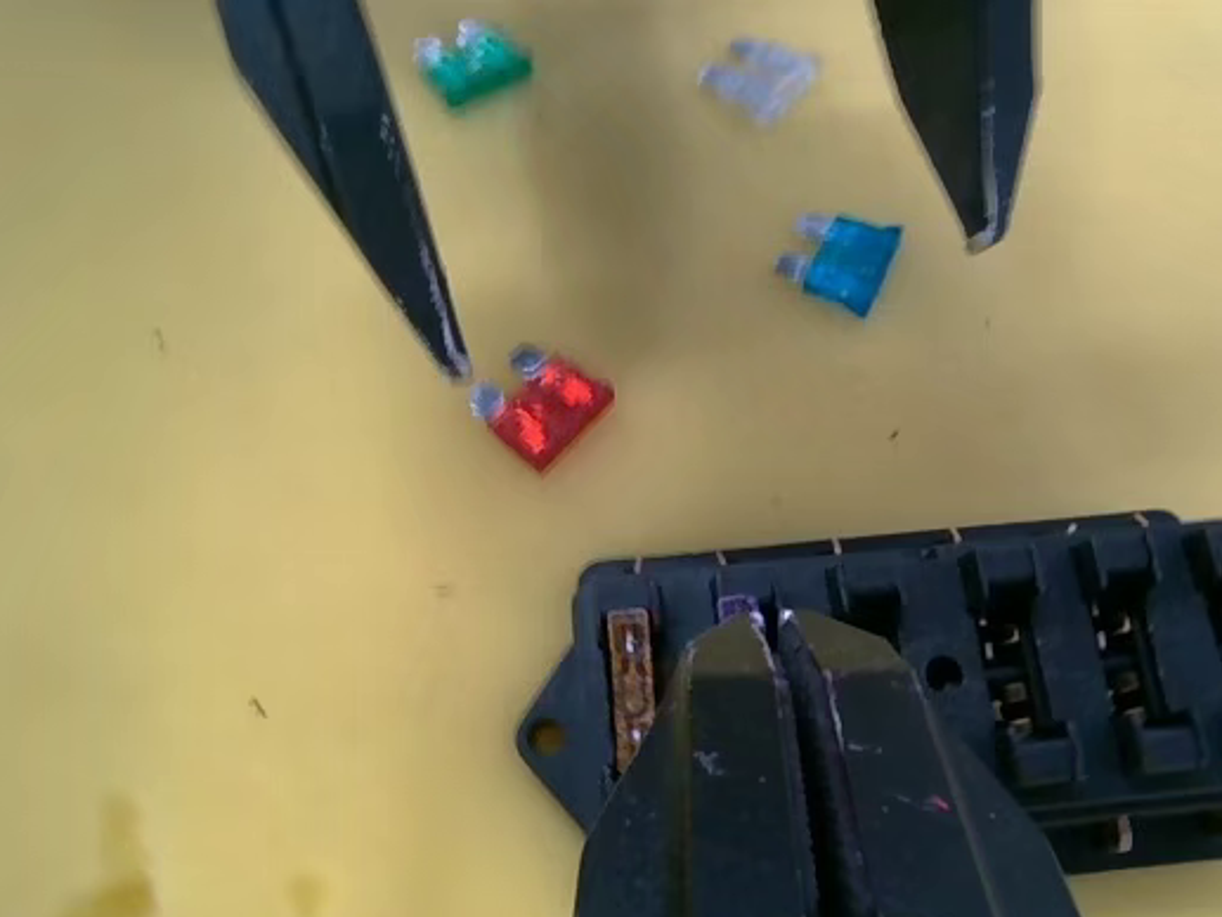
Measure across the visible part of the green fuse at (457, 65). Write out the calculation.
Actual span ≈ 1.8 cm
Edge pixels: (429, 78), (511, 42)
Apparent span = √((511 − 429)² + (78 − 42)²) = 90 px
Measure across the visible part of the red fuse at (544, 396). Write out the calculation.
Actual span ≈ 1.8 cm
Edge pixels: (504, 439), (574, 365)
Apparent span = √((574 − 504)² + (439 − 365)²) = 102 px
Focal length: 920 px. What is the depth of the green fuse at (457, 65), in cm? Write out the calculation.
Depth = focal length × actual span ÷ apparent span = 920 × 1.8 ÷ 90 = 18.4 cm
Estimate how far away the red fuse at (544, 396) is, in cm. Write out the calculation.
Depth = focal length × actual span ÷ apparent span = 920 × 1.8 ÷ 102 = 16.2 cm
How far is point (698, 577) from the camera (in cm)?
12.5
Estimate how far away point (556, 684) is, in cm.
13.3
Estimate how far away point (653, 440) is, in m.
0.15
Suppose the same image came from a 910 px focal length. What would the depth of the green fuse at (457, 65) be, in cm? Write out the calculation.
Depth = focal length × actual span ÷ apparent span = 910 × 1.8 ÷ 90 = 18.2 cm
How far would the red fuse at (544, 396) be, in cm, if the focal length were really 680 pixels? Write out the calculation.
Depth = focal length × actual span ÷ apparent span = 680 × 1.8 ÷ 102 = 12.0 cm
